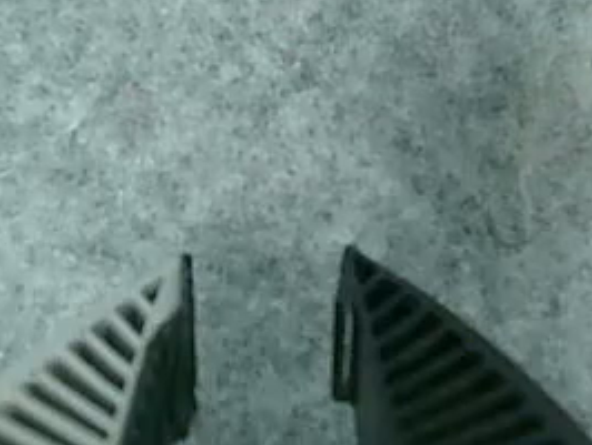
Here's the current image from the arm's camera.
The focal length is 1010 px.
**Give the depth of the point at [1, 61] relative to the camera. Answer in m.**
0.137 metres

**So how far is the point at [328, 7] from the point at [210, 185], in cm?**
3.2 centimetres

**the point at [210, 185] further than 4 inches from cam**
yes

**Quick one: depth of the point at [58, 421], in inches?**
3.8 inches

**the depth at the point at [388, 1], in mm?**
149 millimetres

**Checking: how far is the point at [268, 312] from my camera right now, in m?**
0.146 metres

